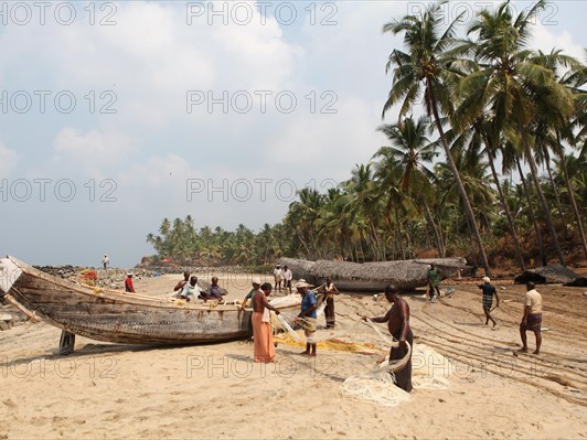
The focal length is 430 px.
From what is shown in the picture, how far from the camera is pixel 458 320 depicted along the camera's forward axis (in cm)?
1368

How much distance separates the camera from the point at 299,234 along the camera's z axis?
65.6m

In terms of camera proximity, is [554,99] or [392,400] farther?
[554,99]

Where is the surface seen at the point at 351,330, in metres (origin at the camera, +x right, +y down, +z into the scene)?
(1.67, 3.17, 12.42)

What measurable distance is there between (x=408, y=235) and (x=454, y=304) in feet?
130

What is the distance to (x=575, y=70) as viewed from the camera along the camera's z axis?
844 inches

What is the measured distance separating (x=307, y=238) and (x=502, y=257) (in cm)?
3649

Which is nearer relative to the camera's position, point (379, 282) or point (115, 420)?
point (115, 420)

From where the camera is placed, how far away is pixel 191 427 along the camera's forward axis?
5296 mm

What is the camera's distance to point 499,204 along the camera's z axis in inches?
1938

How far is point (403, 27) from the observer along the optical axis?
23.0 meters

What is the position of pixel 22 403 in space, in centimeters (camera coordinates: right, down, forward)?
(-381, 258, 610)

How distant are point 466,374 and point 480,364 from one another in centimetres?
90

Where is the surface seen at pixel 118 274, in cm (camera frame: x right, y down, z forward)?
(-2597, 805, 6426)

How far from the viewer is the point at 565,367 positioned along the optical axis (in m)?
8.01

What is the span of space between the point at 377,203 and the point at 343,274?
50.1 ft

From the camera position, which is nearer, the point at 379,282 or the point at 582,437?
the point at 582,437

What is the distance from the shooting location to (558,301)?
15.1 meters

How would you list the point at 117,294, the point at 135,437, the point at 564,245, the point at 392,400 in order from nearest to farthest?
the point at 135,437
the point at 392,400
the point at 117,294
the point at 564,245

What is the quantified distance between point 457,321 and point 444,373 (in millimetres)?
6613

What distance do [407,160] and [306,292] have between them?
20283 mm

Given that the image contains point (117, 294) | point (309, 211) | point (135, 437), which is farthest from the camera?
point (309, 211)

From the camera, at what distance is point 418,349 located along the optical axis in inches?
325
